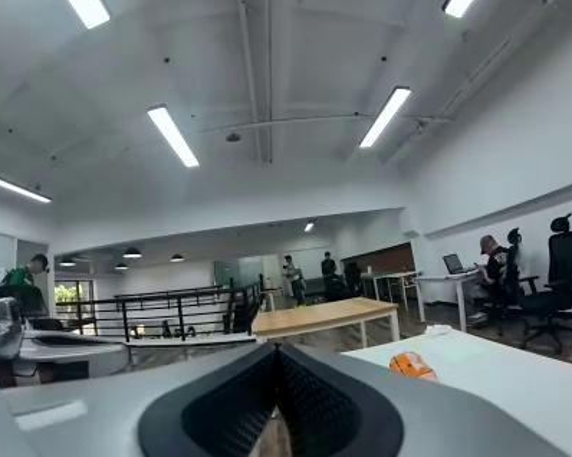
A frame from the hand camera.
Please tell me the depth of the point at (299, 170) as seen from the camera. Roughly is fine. About 3.76 m from the camera.
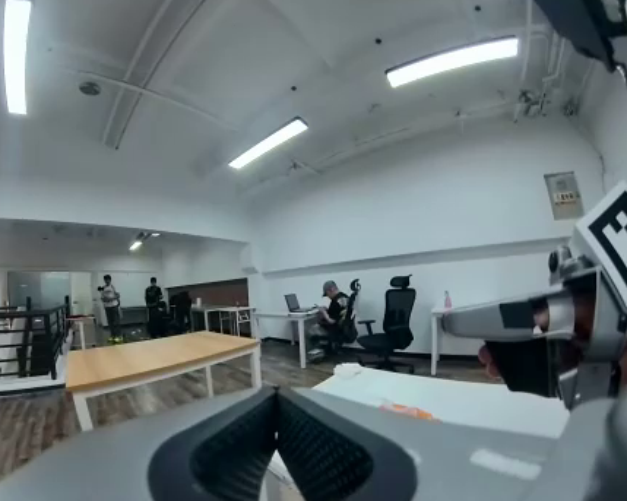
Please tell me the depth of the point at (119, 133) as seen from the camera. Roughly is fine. About 1.99 m from the camera.
